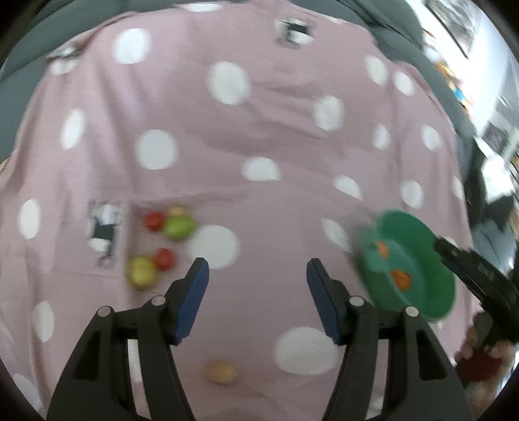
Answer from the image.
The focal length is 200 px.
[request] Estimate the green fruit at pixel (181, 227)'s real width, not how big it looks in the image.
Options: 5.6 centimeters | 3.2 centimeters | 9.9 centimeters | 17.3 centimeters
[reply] 3.2 centimeters
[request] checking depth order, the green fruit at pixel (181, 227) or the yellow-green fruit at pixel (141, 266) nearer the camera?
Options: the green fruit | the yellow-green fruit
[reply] the yellow-green fruit
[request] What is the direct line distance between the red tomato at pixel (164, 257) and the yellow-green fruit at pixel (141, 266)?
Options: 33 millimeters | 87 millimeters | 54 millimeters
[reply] 33 millimeters
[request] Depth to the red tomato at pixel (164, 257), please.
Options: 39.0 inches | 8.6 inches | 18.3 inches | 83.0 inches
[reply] 8.6 inches
